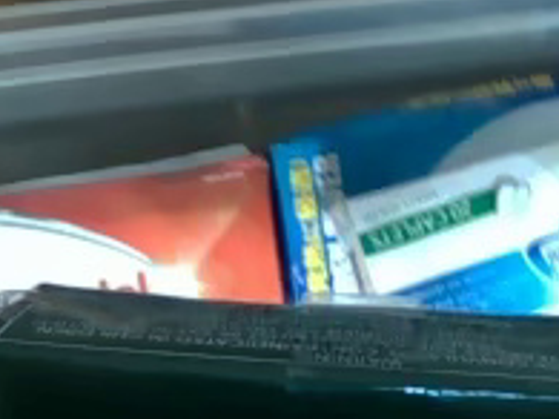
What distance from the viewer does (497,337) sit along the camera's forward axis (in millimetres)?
84

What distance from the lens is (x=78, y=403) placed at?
7.3cm

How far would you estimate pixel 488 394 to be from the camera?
72mm

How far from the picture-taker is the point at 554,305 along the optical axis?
0.19m

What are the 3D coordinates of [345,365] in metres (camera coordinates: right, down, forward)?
(0.005, 0.013, 0.075)

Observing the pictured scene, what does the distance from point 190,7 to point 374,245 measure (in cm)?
6.7

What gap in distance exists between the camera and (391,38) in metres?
0.25

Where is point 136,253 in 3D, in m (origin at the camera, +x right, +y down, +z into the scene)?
(-0.031, 0.010, 0.203)

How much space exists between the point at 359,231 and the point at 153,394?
12.4 centimetres

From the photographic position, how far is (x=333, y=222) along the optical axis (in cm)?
21.4

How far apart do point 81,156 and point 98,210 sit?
40mm

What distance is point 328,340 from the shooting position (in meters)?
0.08

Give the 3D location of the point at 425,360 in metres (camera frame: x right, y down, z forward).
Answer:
(0.012, 0.013, 0.077)

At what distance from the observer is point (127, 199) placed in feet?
0.67

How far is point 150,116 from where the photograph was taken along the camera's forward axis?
0.24 metres
